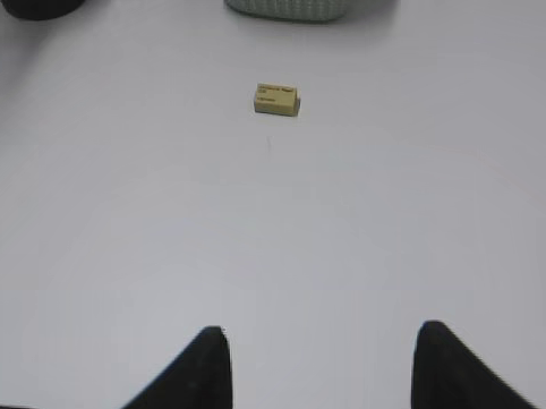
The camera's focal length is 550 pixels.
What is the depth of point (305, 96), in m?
0.449
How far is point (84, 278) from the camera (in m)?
0.361
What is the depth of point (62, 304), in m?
0.352
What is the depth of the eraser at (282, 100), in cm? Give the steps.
Actual size ~ 3.4 cm
Edge pixels: (255, 97), (298, 102)
Size in pixels = sqrt((298 - 255)**2 + (102 - 97)**2) = 43 px
Distance from the camera = focal length * actual size / size in pixels = 550 * 3.4 / 43 = 43.5 cm
